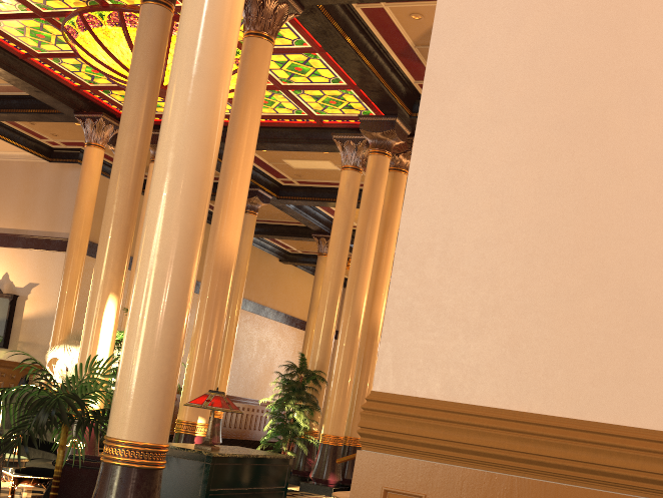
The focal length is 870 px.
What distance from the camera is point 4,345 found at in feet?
68.2

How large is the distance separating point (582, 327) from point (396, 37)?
31.9ft

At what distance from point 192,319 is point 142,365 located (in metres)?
20.0

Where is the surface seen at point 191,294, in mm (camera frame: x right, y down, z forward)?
(-811, 268, 5141)

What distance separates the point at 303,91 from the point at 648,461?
12.3 meters

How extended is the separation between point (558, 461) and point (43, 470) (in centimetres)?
572

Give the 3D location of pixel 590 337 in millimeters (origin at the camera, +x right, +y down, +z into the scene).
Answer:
(799, 268, 2639)

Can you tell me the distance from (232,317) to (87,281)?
3.83 m

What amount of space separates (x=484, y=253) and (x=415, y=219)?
27 centimetres

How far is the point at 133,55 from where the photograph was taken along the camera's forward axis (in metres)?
10.0

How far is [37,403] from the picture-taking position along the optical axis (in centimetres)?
504

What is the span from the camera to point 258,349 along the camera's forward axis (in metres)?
28.1

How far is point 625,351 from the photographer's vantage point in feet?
8.48

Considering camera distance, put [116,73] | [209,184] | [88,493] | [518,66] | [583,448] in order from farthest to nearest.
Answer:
[116,73]
[88,493]
[209,184]
[518,66]
[583,448]

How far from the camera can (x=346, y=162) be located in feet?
49.5

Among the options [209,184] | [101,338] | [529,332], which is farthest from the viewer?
[101,338]

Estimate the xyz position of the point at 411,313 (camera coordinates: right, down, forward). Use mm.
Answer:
(268, 213, 2896)

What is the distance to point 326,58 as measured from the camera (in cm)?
1284

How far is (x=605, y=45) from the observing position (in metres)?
2.85

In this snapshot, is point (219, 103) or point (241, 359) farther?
point (241, 359)

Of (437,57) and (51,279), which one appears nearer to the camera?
(437,57)

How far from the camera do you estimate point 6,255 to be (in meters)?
21.5

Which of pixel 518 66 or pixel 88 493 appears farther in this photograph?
pixel 88 493
